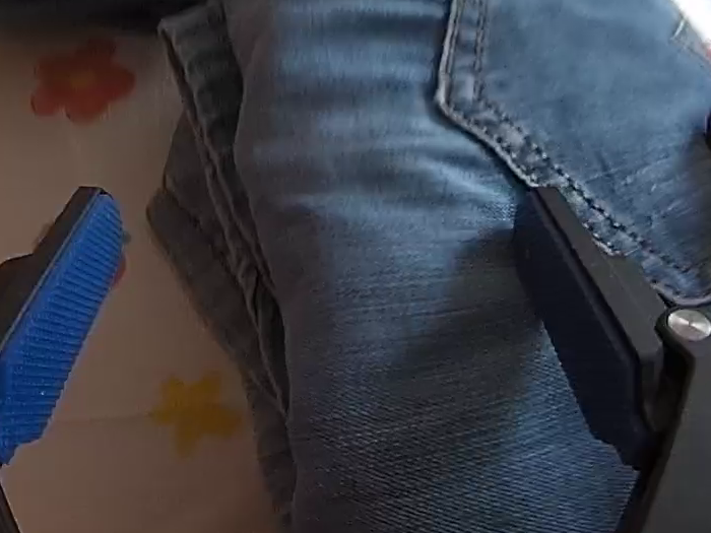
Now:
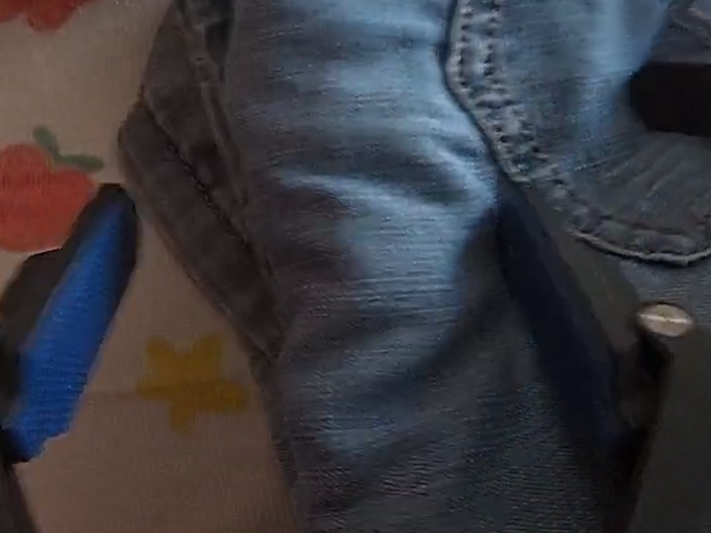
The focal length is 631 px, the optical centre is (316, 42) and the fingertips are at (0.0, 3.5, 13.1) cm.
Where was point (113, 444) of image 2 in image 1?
[123, 461]
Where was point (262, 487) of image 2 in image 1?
[250, 497]
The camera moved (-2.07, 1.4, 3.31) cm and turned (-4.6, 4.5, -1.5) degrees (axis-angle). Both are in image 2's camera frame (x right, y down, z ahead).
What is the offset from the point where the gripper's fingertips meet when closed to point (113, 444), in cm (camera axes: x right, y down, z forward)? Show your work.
Same point in image 1: (123, 461)
Lens distortion: too large to triangulate
Estimated depth ≈ 11.3 cm
Right of the camera ≈ -4.5 cm
Down from the camera ≈ 8.8 cm
From the fingertips = (right, down, depth) − fingertips = (-4.5, 8.8, 11.3) − (0.0, 3.5, 13.1) = (-4.5, 5.3, -1.8) cm
Is that point where the fingertips would close? no
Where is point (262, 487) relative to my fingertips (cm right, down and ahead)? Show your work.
Same point in image 1: (250, 497)
Lens distortion: too large to triangulate
Estimated depth ≈ 11.1 cm
Right of the camera ≈ -1.2 cm
Down from the camera ≈ 9.6 cm
From the fingertips = (right, down, depth) − fingertips = (-1.2, 9.6, 11.1) − (0.0, 3.5, 13.1) = (-1.2, 6.1, -2.0) cm
Is that point where the fingertips would close? no
